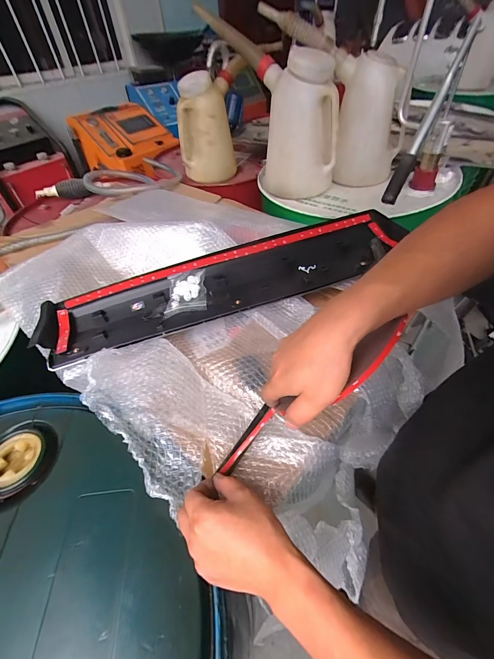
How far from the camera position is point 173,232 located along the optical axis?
0.63 meters

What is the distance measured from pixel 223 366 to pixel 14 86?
2221mm

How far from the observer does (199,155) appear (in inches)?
40.85

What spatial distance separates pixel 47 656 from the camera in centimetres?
26.8

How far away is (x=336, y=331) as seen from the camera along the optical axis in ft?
0.84

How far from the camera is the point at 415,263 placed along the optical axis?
0.874 ft

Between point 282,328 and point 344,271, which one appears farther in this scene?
point 344,271

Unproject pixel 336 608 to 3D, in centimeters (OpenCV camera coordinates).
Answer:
(6.7, 21.0, 21.8)

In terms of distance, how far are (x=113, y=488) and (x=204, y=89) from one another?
41.74 inches

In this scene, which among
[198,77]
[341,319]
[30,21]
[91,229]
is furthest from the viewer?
[30,21]

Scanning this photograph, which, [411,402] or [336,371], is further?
[411,402]

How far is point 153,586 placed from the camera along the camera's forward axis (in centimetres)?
30.0

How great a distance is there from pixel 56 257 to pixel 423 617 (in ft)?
2.80

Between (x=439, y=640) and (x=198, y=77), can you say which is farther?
(x=198, y=77)

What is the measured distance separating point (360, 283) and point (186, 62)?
2.77m

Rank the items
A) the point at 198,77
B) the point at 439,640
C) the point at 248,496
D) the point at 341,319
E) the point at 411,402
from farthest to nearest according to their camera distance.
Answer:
the point at 198,77 > the point at 411,402 > the point at 439,640 > the point at 248,496 > the point at 341,319

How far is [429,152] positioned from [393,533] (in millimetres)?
818

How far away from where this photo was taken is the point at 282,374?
286 millimetres

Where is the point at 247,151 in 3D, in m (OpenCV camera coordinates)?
(0.001, -0.770, 1.258)

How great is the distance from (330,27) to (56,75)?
1706mm

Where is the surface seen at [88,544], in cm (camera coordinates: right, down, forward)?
(-17.8, 24.1, 32.5)

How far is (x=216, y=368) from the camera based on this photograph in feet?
1.54

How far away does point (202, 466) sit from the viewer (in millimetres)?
365
